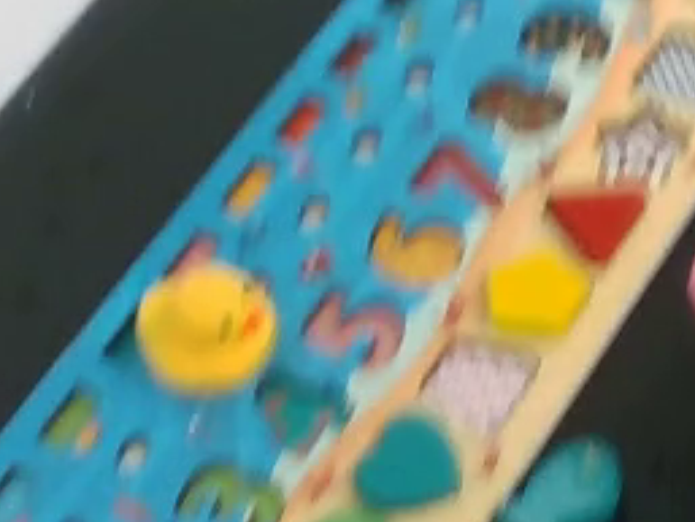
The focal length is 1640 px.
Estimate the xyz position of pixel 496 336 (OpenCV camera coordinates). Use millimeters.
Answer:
(49, 25, 543)

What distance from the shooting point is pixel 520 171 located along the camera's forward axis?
583 millimetres

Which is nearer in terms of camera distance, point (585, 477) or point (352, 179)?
point (585, 477)

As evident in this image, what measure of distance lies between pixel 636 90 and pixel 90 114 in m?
0.222

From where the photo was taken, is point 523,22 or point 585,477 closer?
point 585,477

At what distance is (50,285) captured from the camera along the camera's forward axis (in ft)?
2.024

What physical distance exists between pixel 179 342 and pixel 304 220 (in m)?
0.066

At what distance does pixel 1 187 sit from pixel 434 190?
183mm

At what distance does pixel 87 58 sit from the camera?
2.263 ft

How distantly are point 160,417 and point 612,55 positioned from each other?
211 mm

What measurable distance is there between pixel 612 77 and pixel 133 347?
0.198 metres

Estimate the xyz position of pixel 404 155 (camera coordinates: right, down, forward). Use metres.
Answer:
(0.021, -0.039, 0.602)

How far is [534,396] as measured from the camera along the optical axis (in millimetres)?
526

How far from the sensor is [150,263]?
1.985ft

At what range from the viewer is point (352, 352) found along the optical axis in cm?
55.5

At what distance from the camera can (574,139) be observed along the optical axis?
23.07 inches

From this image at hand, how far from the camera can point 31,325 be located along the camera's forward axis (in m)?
0.607

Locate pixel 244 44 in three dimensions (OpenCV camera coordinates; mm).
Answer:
(-42, -88, 667)

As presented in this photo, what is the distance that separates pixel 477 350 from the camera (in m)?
0.543

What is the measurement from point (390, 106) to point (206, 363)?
0.415 ft
